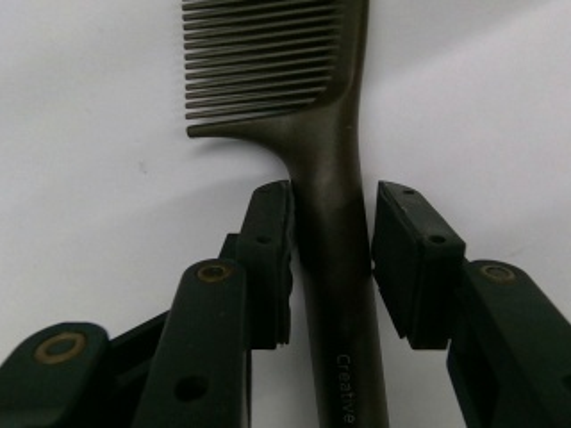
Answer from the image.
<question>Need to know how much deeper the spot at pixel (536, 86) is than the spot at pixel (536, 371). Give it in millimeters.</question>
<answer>Approximately 59mm.</answer>
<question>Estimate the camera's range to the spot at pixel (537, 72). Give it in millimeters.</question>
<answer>I'd estimate 104mm.</answer>
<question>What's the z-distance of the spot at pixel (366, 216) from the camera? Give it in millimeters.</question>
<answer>I'd estimate 101mm.</answer>
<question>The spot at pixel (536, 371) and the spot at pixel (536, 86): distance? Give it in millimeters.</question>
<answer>Roughly 90mm.</answer>
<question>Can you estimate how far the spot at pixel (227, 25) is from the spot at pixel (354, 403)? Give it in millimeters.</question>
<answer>About 97mm, straight-line.</answer>
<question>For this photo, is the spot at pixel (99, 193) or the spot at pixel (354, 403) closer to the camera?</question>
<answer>The spot at pixel (354, 403), I think.</answer>
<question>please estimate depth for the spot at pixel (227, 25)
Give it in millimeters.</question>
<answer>That's 99mm.</answer>
